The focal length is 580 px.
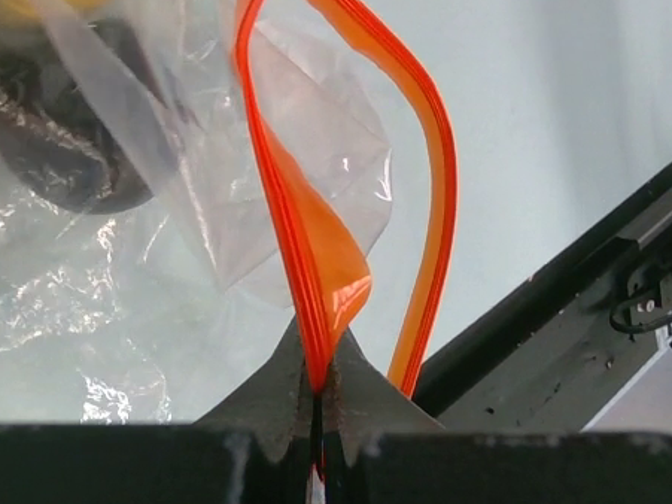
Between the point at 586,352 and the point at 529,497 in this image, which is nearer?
the point at 529,497

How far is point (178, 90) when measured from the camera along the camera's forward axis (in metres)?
0.242

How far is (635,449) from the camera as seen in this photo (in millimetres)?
35

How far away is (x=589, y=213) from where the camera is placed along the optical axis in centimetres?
42.9

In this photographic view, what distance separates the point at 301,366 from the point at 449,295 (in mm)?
265

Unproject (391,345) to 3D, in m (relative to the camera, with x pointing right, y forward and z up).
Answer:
(0.032, 0.340, -0.053)

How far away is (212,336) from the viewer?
0.890 feet

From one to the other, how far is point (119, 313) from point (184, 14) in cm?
12.6

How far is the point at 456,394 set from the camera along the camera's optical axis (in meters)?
0.381

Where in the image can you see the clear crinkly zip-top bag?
(112, 297)

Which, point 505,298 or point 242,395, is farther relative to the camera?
point 505,298

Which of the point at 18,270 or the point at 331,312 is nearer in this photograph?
the point at 331,312

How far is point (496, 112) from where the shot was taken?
1.140 feet

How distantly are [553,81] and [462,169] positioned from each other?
3.61 inches

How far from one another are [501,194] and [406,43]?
119 millimetres

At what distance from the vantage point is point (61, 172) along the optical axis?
223 mm

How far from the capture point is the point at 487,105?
342 mm

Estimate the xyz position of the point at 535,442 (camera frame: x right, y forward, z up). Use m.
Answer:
(0.012, 0.035, -0.011)
